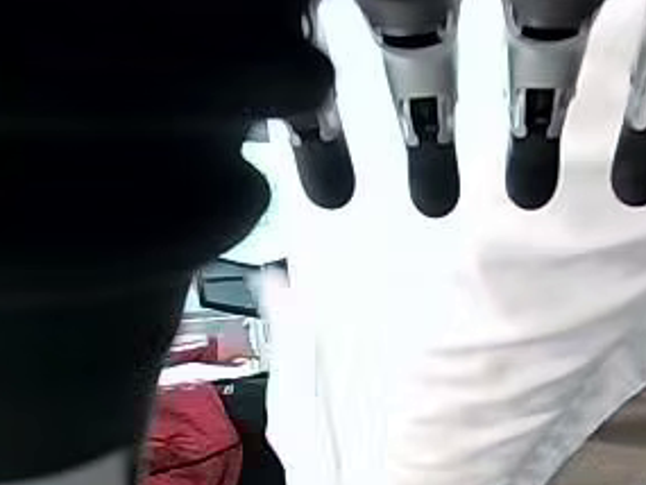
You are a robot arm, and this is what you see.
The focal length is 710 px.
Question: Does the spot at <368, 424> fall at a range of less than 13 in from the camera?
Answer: no

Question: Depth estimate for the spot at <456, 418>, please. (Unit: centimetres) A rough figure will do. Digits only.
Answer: 52

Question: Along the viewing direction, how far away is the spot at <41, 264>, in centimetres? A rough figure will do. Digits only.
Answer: 7

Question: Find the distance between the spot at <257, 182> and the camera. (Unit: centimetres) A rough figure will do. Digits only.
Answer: 8

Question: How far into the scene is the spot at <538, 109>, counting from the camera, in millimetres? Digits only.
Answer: 138

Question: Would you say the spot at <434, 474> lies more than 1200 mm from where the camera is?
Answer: no

